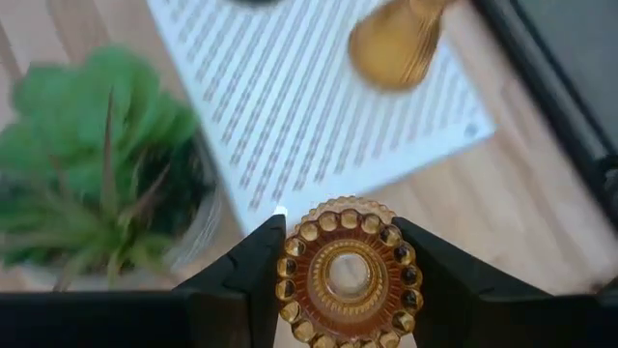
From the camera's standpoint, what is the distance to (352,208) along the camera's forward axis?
85mm

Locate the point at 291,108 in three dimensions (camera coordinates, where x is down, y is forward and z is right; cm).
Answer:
(-4.8, 22.8, -1.3)

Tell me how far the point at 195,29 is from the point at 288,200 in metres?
0.14

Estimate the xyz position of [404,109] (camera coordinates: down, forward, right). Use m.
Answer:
(-0.052, 0.247, 0.075)

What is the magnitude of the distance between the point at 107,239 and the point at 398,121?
21.0cm

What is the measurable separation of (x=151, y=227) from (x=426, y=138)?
0.669 feet

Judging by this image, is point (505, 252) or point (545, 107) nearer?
point (505, 252)

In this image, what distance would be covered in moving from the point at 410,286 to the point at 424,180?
33.0cm

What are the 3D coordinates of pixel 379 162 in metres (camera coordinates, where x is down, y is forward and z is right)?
(-0.009, 0.234, 0.053)

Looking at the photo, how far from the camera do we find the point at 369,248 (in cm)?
8.1

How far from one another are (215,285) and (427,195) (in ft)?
1.18

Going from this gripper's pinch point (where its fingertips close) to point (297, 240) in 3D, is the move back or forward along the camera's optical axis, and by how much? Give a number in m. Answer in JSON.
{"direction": "back", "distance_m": 0.027}

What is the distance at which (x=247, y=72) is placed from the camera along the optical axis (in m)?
0.23

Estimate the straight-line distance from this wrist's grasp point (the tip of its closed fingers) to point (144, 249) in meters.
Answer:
0.13

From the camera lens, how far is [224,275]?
0.06m

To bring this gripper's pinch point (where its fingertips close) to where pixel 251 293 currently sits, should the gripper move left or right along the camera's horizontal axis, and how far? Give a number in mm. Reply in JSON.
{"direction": "left", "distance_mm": 22}

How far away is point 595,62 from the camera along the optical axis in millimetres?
482

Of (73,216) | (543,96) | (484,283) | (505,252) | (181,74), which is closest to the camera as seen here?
(484,283)

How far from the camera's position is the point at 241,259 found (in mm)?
72

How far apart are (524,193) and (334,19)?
0.33 m

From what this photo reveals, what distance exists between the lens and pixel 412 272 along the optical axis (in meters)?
0.08

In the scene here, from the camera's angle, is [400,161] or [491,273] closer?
[491,273]

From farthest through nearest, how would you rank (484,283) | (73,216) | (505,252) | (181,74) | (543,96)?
(543,96)
(505,252)
(181,74)
(73,216)
(484,283)

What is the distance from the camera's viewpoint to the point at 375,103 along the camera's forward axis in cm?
24.3

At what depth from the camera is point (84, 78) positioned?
18.0cm

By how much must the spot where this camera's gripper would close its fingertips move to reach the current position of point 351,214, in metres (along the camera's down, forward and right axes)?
(-0.008, -0.027, 0.001)
